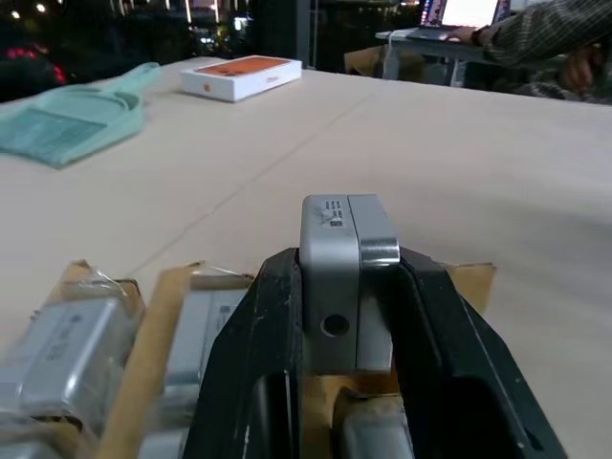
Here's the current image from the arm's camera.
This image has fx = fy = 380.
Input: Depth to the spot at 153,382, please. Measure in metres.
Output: 0.113 m
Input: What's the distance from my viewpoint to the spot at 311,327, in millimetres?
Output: 91 mm
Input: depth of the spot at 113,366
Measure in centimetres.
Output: 12.2 cm
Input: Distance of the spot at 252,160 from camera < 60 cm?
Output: Yes
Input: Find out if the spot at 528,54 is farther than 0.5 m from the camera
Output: Yes
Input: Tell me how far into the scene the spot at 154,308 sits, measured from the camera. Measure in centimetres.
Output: 14.3 cm
